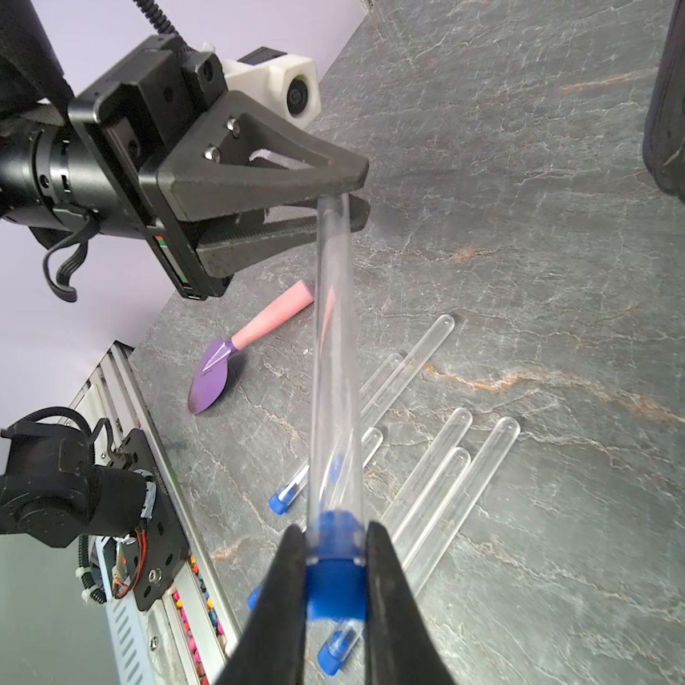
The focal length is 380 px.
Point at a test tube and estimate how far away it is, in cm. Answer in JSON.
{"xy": [335, 474], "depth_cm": 9.3}
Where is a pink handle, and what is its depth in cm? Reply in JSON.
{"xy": [298, 295], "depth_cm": 40.1}
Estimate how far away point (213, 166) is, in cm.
15.3
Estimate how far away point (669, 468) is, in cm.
20.2
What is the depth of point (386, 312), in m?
0.351
